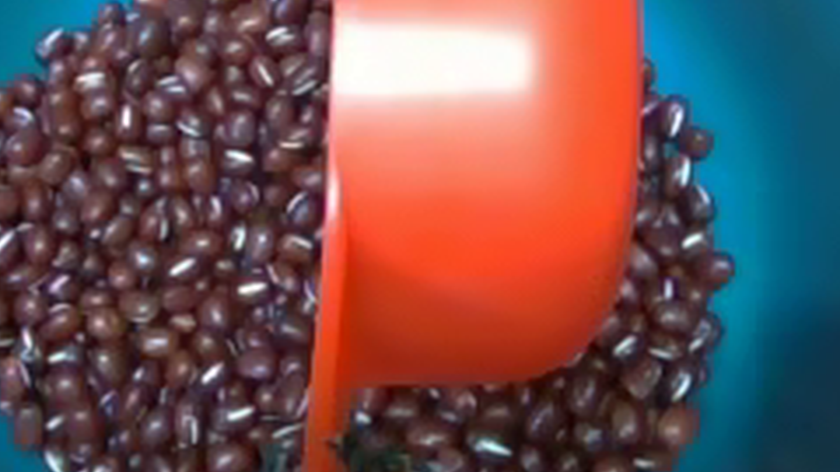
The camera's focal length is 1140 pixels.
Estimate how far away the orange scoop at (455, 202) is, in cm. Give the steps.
Actual size: about 2.8 cm
Edges: (331, 194), (628, 214)
Apparent size = sqrt((628 - 331)^2 + (214 - 194)^2) = 298 px
Depth = focal length * actual size / apparent size = 1140 * 2.8 / 298 = 10.7 cm
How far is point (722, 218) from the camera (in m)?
0.194
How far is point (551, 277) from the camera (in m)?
0.106
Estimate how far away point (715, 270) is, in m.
0.188
